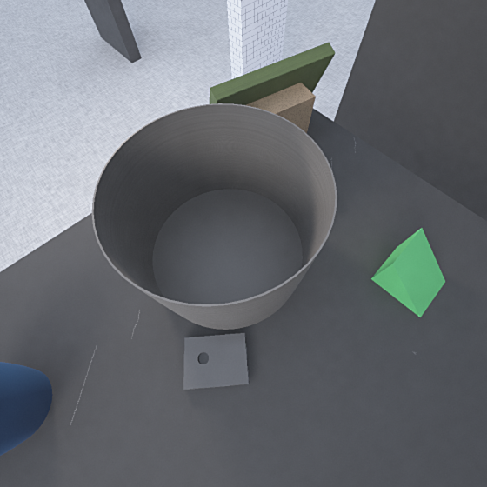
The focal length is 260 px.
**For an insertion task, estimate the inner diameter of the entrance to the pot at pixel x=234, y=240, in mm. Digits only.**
182

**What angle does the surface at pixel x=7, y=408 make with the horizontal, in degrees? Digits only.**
88

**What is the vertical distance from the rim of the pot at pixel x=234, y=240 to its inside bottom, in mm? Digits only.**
124

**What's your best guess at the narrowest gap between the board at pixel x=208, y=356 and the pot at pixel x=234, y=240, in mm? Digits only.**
5

